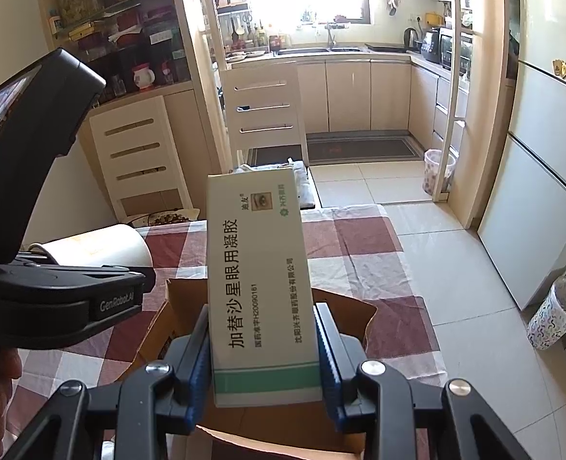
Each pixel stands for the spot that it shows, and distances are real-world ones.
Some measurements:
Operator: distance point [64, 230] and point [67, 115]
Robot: 1316 mm
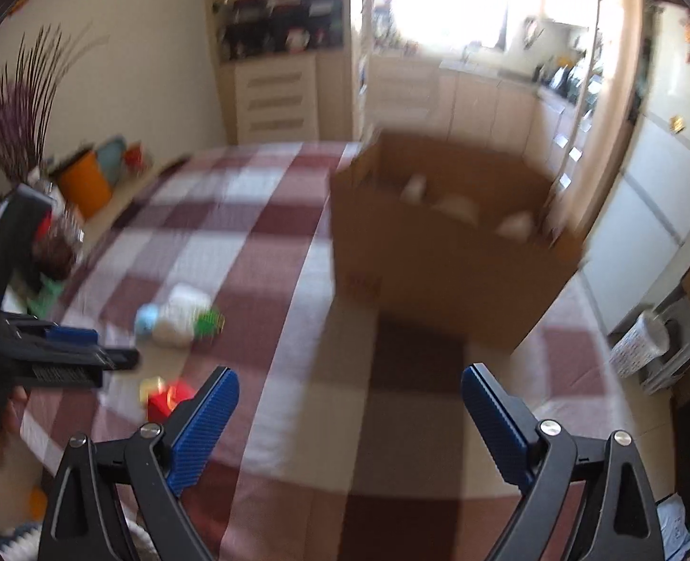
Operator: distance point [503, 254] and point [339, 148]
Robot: 533 mm
